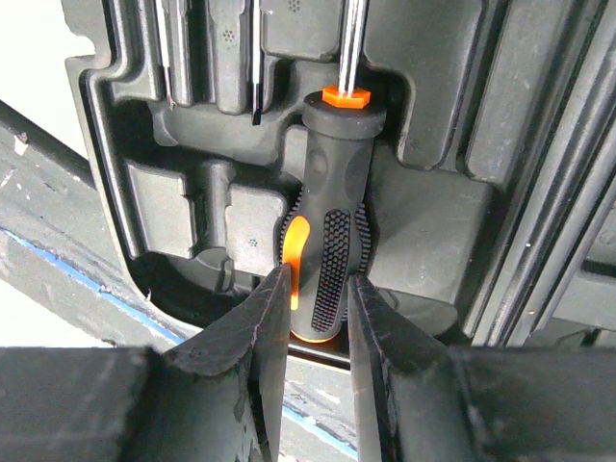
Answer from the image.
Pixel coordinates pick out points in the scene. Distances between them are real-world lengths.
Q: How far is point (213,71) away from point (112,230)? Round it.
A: Roughly 8cm.
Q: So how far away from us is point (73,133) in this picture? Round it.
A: Roughly 19cm.
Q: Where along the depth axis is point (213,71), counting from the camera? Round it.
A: Roughly 13cm.
